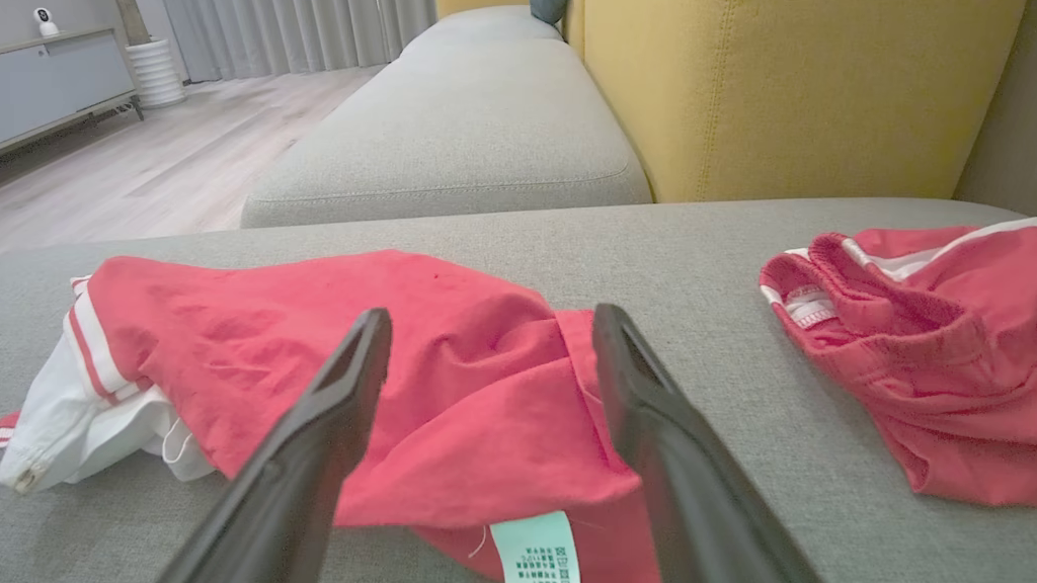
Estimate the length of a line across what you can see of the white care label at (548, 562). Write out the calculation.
Real span ≈ 2.4 cm
Edges: (505, 571), (575, 557)
Span in pixels = √((575 - 505)² + (571 - 557)²) = 71 px
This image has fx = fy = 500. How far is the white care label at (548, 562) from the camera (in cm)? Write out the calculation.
Distance from the camera = focal length · real span / span in pixels = 500 · 2.4 / 71 = 16.9 cm
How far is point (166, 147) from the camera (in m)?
2.239
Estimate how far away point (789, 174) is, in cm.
53.0
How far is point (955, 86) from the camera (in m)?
0.469
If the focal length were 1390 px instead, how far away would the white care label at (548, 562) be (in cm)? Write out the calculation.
Distance from the camera = focal length · real span / span in pixels = 1390 · 2.4 / 71 = 47.0 cm
